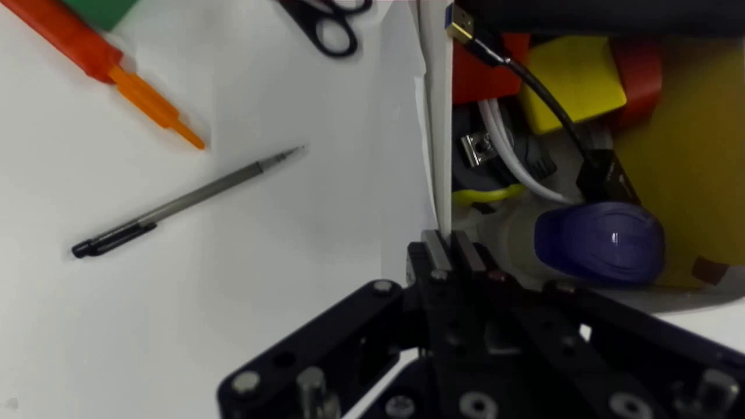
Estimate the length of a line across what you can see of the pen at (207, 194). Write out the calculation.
Real span ≈ 14.0 cm
Edge pixels: (74, 256), (288, 157)
Span in pixels = sqrt((288 - 74)^2 + (256 - 157)^2) = 236 px
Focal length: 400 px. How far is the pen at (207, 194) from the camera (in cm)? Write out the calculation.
Distance = focal length * real span / span in pixels = 400 * 14.0 / 236 = 23.7 cm
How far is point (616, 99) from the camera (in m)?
0.231
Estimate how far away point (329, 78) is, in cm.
26.1
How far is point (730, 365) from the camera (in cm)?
8.9
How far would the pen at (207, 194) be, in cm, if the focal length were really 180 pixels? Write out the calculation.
Distance = focal length * real span / span in pixels = 180 * 14.0 / 236 = 10.7 cm
